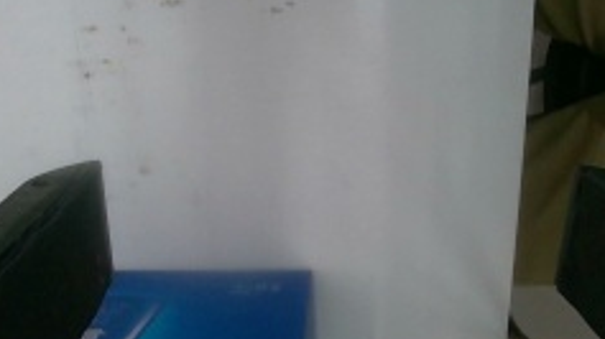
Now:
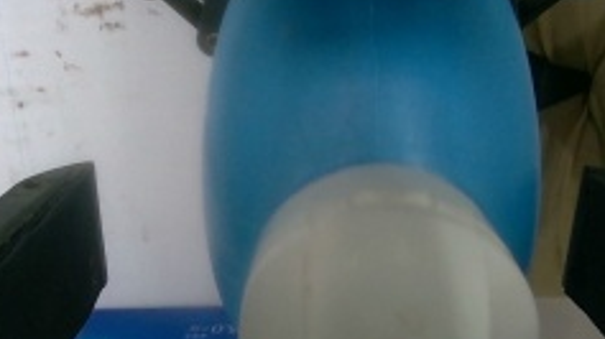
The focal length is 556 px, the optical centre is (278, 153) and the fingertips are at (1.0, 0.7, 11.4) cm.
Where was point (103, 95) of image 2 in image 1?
[162, 67]
